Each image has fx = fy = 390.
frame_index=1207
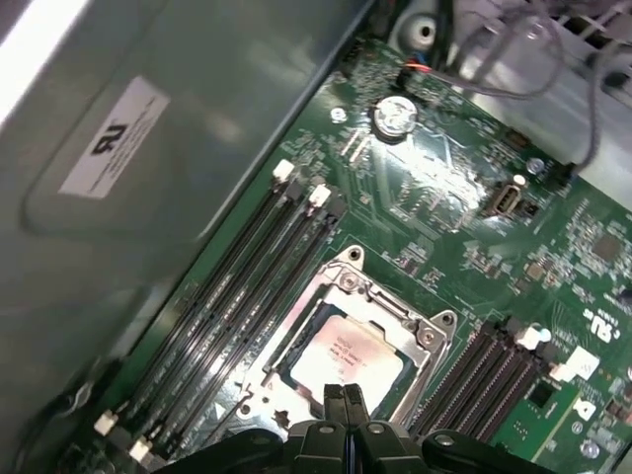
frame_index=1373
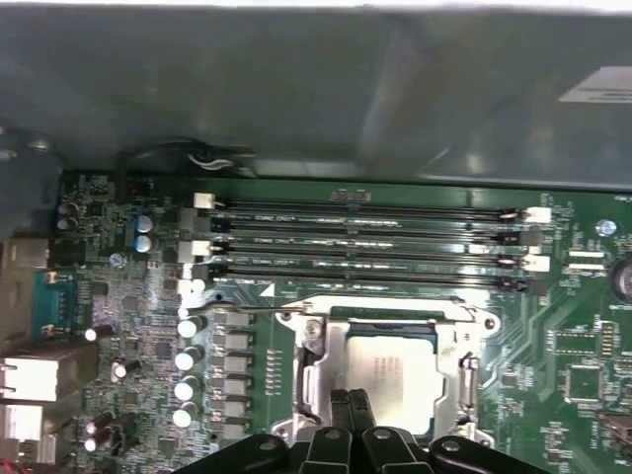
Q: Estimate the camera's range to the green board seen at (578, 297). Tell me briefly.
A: Looks like 17.9 cm.
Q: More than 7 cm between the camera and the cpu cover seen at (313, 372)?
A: Yes.
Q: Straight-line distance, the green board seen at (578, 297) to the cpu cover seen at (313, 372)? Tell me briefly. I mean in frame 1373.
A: Around 12.7 cm.
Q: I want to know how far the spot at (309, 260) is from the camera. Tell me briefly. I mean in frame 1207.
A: Looks like 19.1 cm.
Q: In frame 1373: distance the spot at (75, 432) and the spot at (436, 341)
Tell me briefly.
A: It comes to 17.4 cm.
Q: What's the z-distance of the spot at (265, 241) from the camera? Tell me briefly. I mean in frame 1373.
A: I'd estimate 18.2 cm.
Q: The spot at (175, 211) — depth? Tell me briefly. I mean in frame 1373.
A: 18.5 cm, roughly.
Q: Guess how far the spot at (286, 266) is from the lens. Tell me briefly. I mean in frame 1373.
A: Roughly 18.2 cm from the viewpoint.
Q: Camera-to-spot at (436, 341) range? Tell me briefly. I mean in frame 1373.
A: 17.3 cm, roughly.
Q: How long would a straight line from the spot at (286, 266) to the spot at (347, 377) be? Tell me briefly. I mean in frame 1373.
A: roughly 5.7 cm
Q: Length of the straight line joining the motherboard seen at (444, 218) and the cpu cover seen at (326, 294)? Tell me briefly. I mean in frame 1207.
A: Best guess: 6.9 cm.
